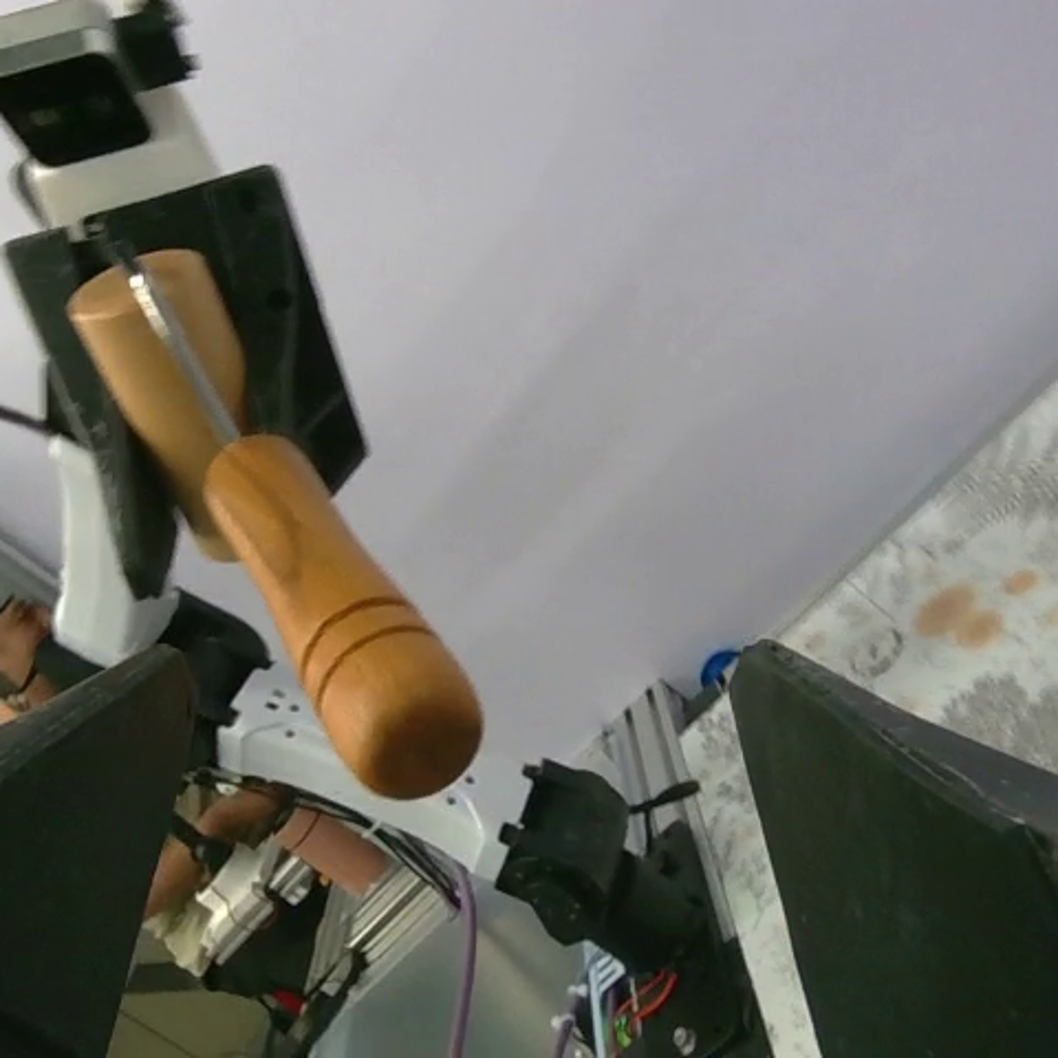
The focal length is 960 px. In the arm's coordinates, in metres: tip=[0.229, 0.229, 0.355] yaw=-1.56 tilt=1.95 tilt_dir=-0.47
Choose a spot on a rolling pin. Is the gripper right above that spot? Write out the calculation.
Rolling pin: at (384, 677)
Going straight down, the gripper lands: right of the image
Offset right in the image ≈ -0.020 m
Offset up in the image ≈ 0.022 m
Image right, in the arm's axes = (cos(yaw), sin(yaw)) = (cos(-1.56), sin(-1.56)) = (0.011, -1.000)
Image up, in the arm's axes = (-sin(yaw), cos(yaw)) = (1.000, 0.011)
Move = offset right × image right + offset up × image up = -0.020 × (0.011, -1.000) + 0.022 × (1.000, 0.011) = (0.022, 0.020) m
Target = tip + move = (0.229, 0.229) + (0.022, 0.020) = (0.251, 0.249) m
Length of the move = √(0.022² + 0.020²) = 0.030 m
Lined up (within 0.02 m)? 0.030 ≥ 0.02, so no
